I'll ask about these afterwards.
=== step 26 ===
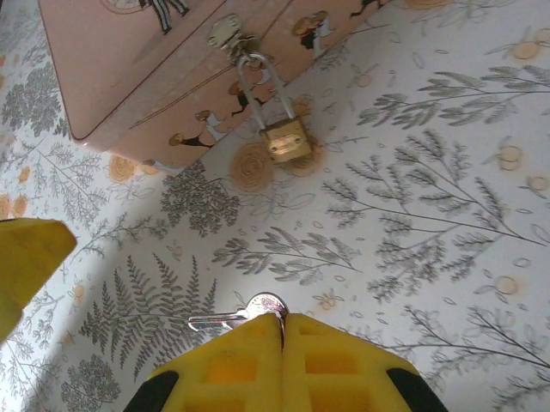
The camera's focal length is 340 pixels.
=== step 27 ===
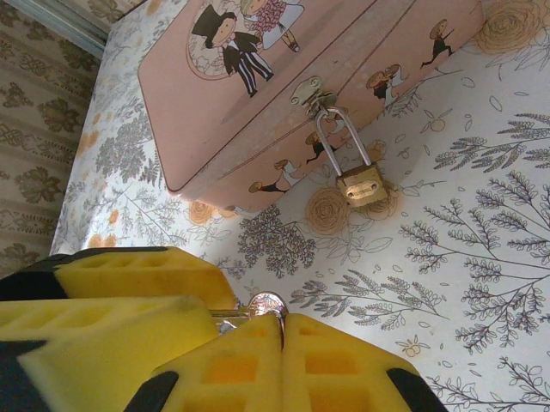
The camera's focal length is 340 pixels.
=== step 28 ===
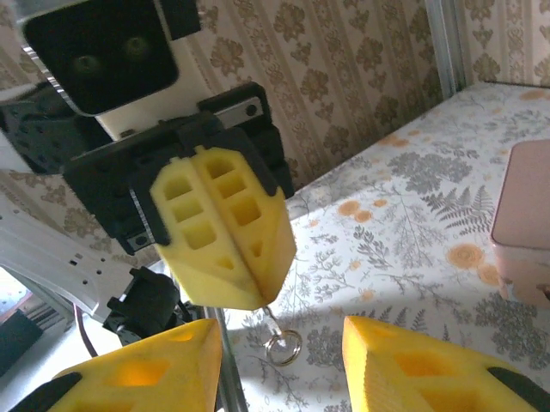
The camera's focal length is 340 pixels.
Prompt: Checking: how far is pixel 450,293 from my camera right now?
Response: 15.3 inches

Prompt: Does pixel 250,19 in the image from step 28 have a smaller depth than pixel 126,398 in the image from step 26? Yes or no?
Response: no

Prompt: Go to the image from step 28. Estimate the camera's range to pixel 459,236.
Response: 17.5 inches

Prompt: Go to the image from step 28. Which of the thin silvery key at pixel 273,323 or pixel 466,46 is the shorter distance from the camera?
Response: the thin silvery key at pixel 273,323

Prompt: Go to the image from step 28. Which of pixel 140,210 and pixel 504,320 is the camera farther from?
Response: pixel 504,320

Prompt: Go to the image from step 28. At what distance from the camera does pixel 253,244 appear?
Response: 4.6 inches

